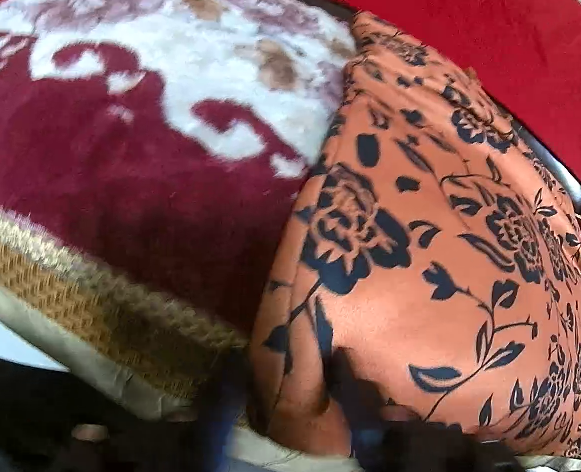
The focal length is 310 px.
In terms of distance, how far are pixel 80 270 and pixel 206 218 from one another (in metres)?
0.055

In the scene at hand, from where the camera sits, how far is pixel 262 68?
0.185m

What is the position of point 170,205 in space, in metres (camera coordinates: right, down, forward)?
(-0.047, -0.013, 0.114)

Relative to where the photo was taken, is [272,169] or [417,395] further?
[272,169]

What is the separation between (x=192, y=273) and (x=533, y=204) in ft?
0.943

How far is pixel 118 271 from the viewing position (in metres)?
0.100

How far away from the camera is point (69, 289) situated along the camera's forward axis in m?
0.120

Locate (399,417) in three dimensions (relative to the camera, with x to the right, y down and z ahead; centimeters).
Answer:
(3.1, 4.9, 6.9)

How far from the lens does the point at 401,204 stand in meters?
0.149

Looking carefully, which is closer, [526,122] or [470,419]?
[470,419]

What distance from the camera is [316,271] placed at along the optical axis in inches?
4.62

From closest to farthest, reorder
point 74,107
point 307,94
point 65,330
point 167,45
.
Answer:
point 74,107 < point 65,330 < point 167,45 < point 307,94

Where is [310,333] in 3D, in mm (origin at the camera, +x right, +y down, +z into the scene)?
(7, 35, 105)

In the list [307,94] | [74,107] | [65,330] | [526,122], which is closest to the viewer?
[74,107]

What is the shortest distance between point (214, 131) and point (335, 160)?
0.203 feet

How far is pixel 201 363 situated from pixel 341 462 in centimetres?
12.6

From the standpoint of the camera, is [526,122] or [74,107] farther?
[526,122]

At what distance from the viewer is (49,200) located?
0.093 m

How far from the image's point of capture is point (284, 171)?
0.149m

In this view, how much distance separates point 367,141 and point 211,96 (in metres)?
0.092

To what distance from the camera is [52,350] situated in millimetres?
138

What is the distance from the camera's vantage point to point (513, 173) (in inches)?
8.36

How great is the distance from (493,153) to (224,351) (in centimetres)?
25.1
